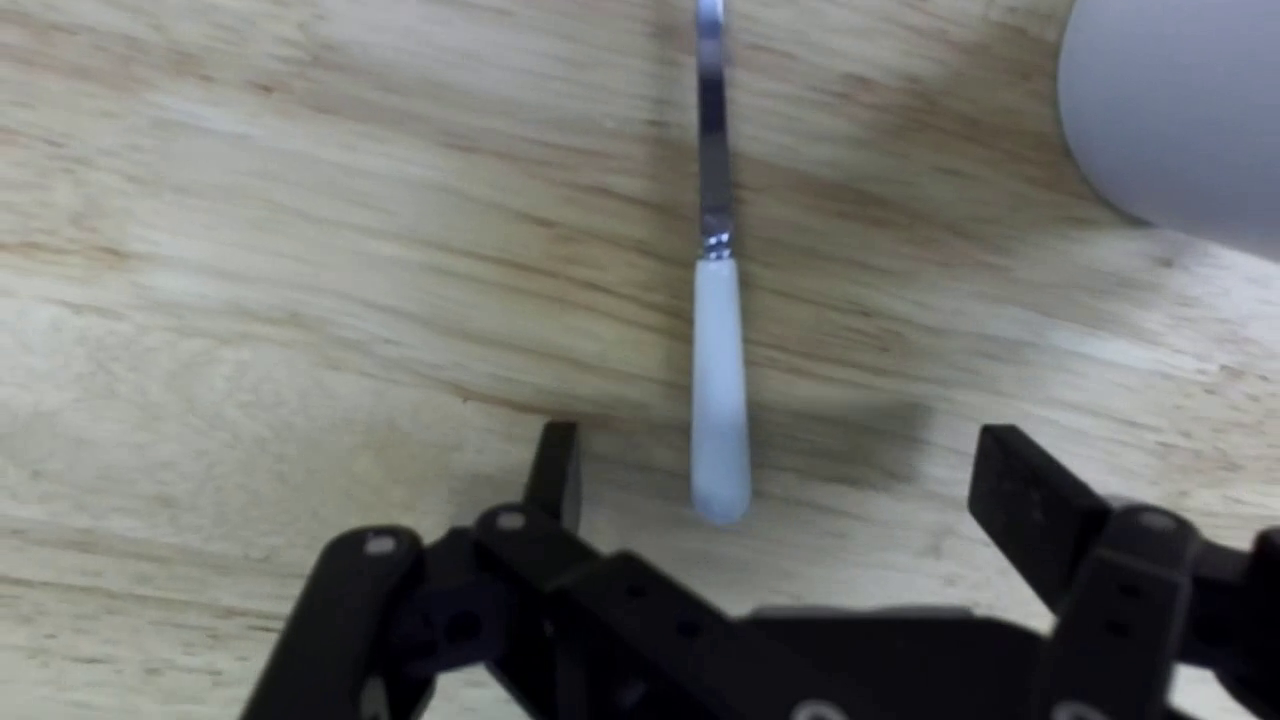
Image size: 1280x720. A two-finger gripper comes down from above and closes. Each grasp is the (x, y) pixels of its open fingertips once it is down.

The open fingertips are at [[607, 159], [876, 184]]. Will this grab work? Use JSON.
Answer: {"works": false, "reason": "slips"}

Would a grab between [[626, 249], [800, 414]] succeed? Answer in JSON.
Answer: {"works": false, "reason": "slips"}

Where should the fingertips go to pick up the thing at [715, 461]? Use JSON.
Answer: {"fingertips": [[643, 355], [793, 350]]}

